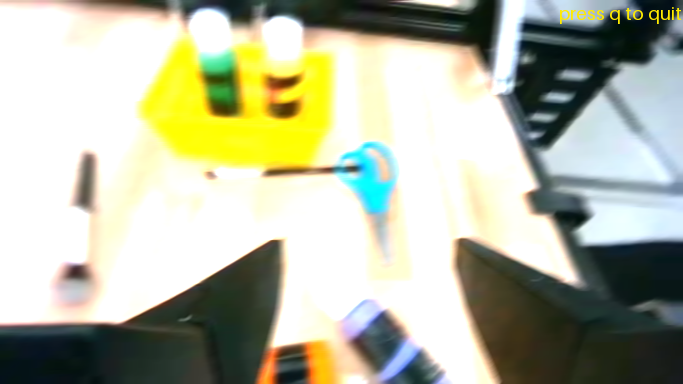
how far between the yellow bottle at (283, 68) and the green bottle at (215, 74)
About 59 mm
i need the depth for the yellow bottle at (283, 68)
About 297 mm
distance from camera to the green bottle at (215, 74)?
About 297 mm
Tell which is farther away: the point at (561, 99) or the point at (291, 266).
The point at (561, 99)
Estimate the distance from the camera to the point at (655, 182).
About 1588 mm
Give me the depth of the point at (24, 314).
About 227 mm
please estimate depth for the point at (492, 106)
About 426 mm
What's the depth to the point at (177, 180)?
About 304 mm
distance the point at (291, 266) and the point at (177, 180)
About 131 mm
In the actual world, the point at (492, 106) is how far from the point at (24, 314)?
About 482 mm
